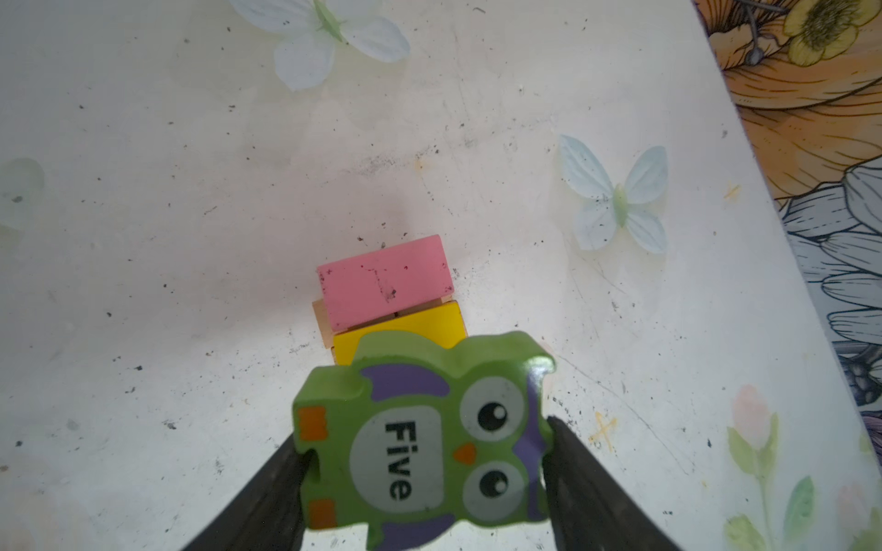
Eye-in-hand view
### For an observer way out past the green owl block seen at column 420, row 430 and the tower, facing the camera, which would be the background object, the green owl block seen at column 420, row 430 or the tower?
The green owl block

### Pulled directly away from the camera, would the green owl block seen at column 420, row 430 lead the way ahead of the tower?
No

